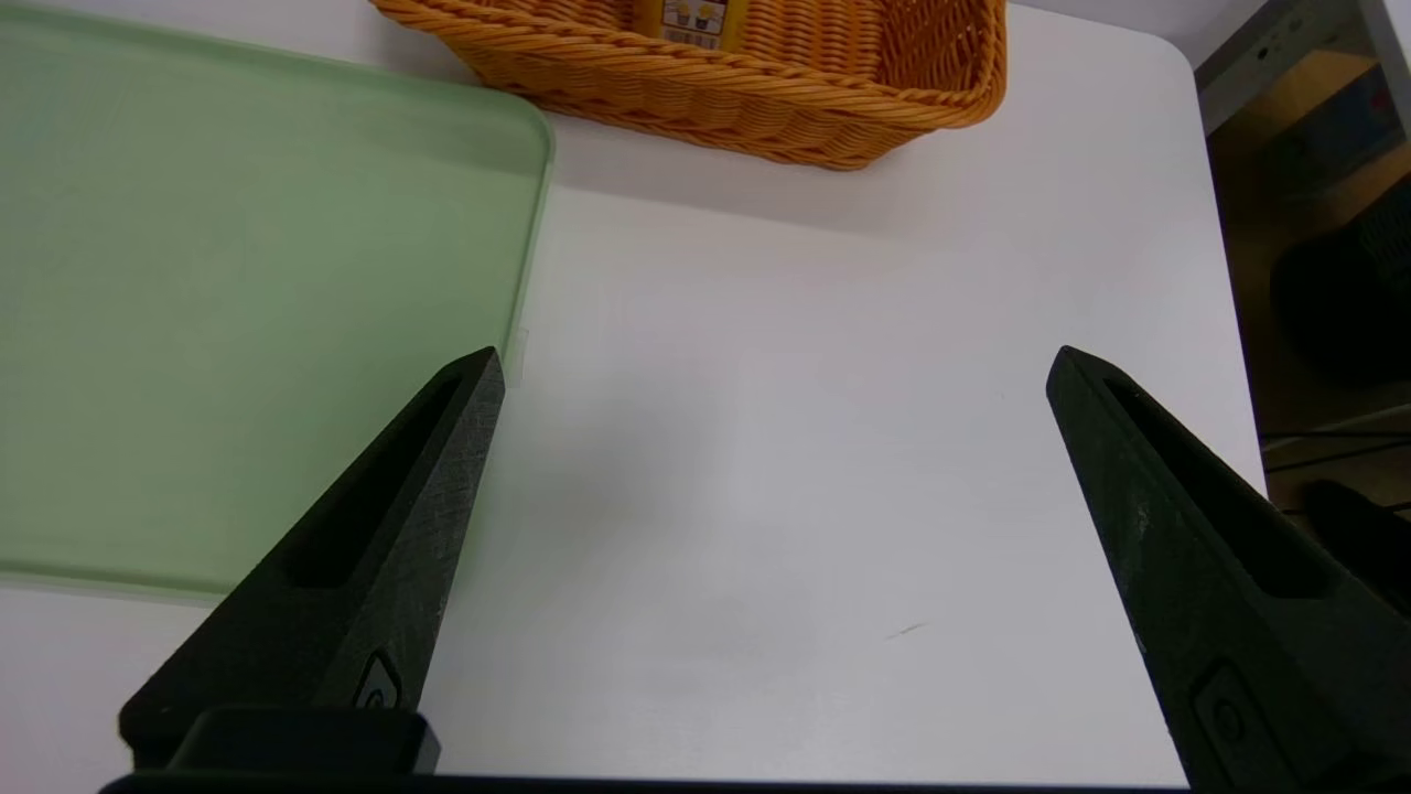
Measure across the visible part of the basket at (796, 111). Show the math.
True size ≈ 25.9 cm
Opposite edges: (485, 84), (1003, 84)
Apparent size = 1003 - 485 = 518 px
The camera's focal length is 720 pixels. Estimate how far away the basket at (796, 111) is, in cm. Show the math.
Distance from the camera = focal length · true size / apparent size = 720 · 25.9 / 518 = 36.0 cm
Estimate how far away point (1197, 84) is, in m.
0.83
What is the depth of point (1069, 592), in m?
0.34
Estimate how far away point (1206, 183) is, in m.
0.46
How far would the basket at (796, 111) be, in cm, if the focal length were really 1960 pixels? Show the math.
Distance from the camera = focal length · true size / apparent size = 1960 · 25.9 / 518 = 98.0 cm
